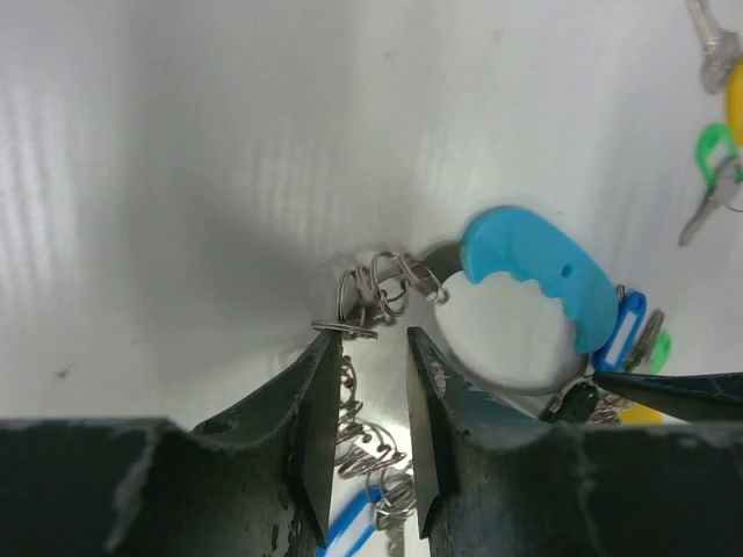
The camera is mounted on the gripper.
### If the green tag @ (715, 147) were pushed directly toward the centre of the photo, which way would it move in the image, right or left?
left

### In the camera view, which side of the green tag @ (715, 147), right or left, faces away from the gripper?
right

